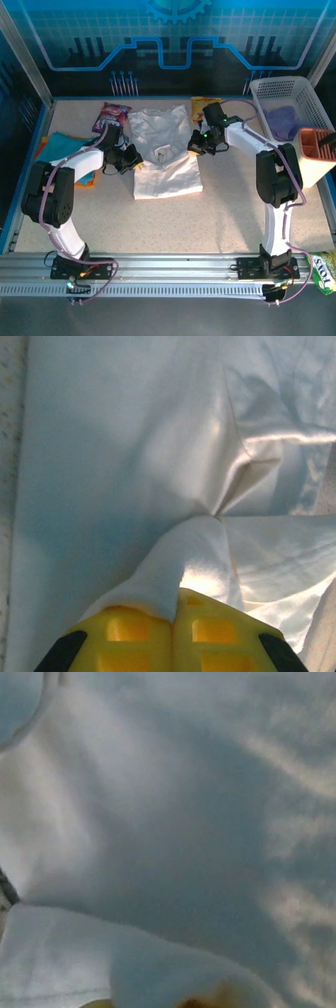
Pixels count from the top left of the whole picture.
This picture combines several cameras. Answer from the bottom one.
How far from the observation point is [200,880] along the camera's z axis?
16.0cm

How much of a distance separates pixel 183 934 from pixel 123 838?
37mm

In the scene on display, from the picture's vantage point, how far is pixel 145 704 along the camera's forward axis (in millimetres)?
156

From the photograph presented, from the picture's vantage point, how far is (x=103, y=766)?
169 millimetres

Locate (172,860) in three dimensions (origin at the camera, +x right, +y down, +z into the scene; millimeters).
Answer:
(1, 6, 163)

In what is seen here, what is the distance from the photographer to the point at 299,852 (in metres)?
0.142

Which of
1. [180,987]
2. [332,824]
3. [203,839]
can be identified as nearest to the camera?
[180,987]

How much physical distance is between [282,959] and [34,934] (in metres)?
0.085

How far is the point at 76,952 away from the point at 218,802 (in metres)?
0.065

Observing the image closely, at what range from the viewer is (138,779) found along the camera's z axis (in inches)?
6.44

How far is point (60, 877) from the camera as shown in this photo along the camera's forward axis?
0.617 feet

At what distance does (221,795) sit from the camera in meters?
0.150

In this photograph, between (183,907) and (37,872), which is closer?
(183,907)

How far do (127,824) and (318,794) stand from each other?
0.062 m

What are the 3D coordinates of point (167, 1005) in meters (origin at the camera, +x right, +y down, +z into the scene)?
(0.000, 0.027, 0.084)

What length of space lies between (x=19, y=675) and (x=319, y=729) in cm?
10.1

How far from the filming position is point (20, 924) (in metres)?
0.189

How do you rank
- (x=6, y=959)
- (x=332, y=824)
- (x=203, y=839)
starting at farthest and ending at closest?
(x=6, y=959), (x=203, y=839), (x=332, y=824)

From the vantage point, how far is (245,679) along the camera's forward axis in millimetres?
139

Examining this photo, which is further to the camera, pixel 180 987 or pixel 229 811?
pixel 229 811

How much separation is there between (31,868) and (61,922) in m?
0.027

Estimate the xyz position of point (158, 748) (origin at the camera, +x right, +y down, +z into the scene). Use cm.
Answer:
(-0.3, -2.8, 15.7)

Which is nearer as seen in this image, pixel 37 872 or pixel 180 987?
pixel 180 987
